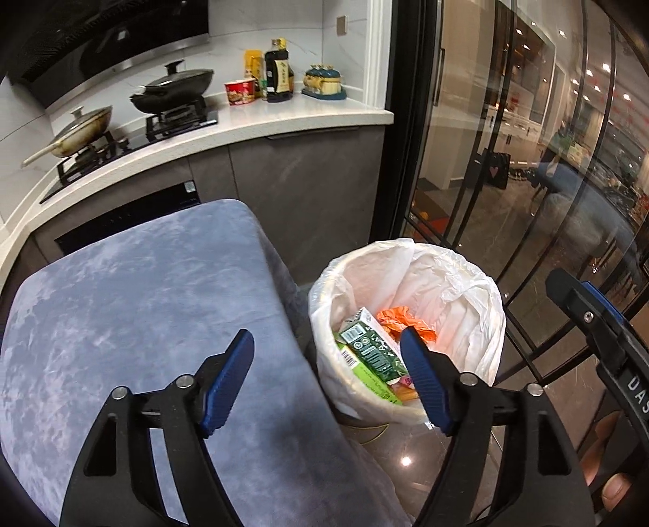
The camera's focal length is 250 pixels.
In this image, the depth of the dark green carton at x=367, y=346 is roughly 341 mm.
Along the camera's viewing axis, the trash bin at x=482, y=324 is 289 mm out.
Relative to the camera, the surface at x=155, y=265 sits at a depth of 316 mm.
